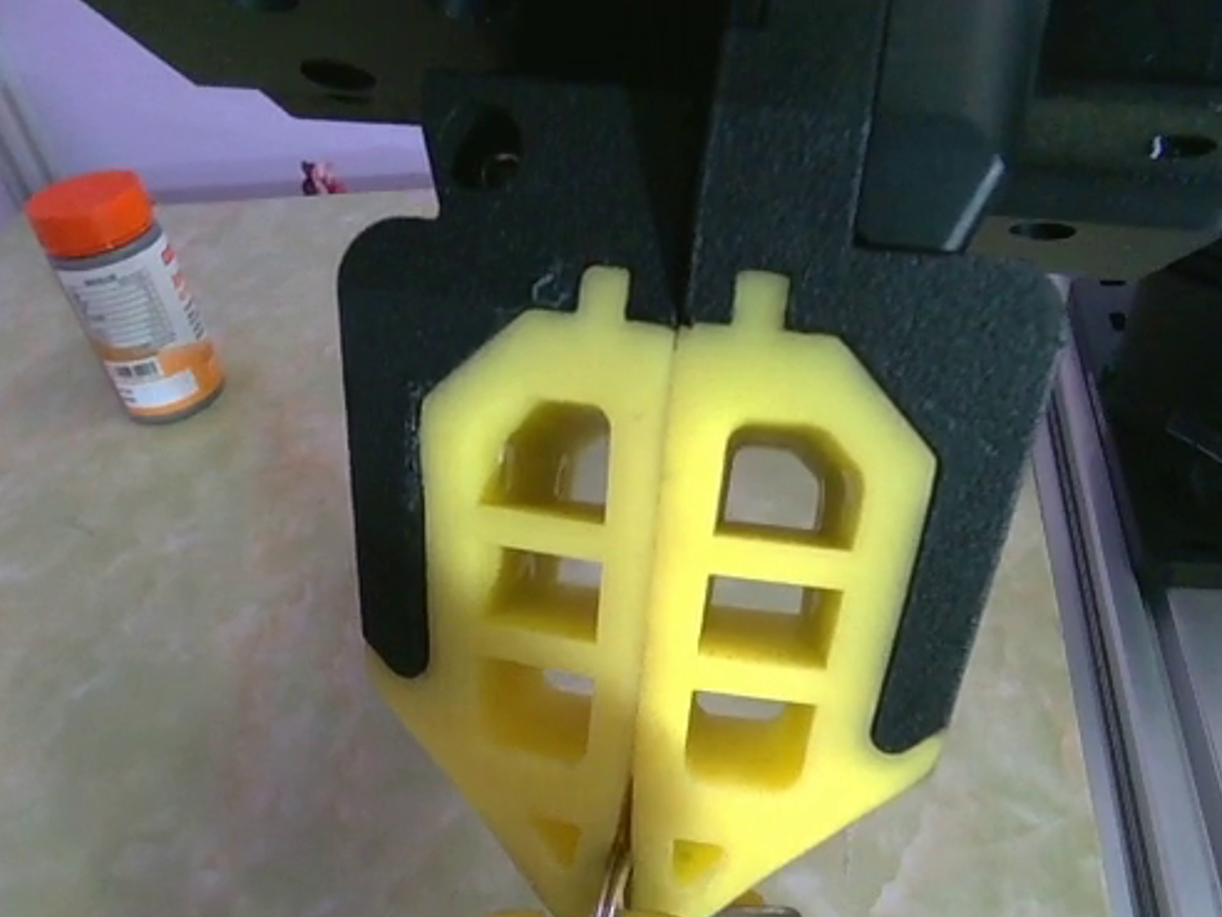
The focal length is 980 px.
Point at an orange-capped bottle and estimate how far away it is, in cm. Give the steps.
Position in the image: (113, 259)
Endpoints: (81, 319), (181, 269)
Span in the image = √((181 − 81)² + (319 − 269)²) = 112 px
Physical span ≈ 5.1 cm
Distance from the camera = focal length × physical span ÷ span in the image = 980 × 5.1 ÷ 112 = 44.6 cm
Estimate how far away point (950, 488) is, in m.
0.073
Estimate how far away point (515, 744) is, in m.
0.093
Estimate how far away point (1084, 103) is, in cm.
8.4
